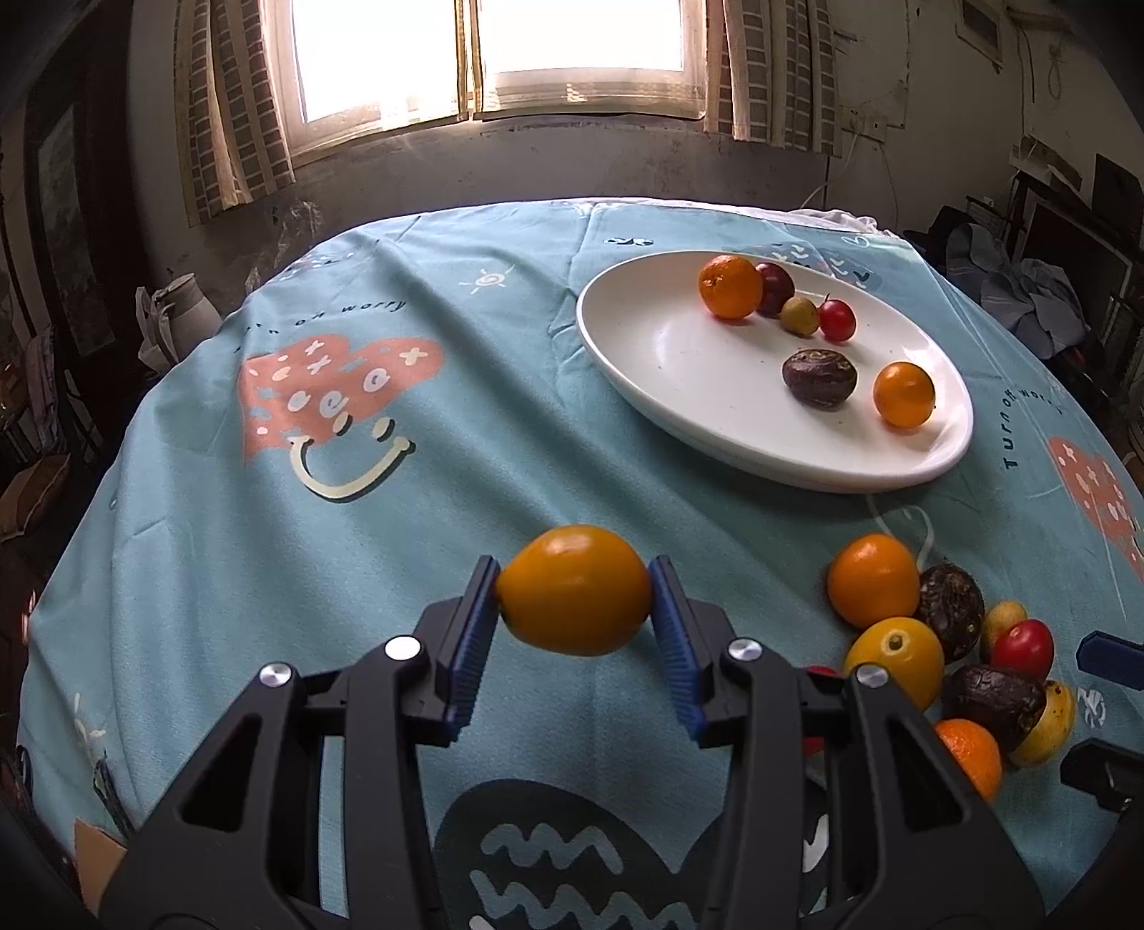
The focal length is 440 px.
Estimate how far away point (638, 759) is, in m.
0.112
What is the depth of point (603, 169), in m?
0.895
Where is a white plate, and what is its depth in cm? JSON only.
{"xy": [643, 358], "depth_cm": 25.1}
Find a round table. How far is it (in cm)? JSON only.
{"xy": [216, 573], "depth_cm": 15.1}
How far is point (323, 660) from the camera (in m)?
0.131
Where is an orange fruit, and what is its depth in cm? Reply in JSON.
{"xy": [575, 590], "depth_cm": 10.1}
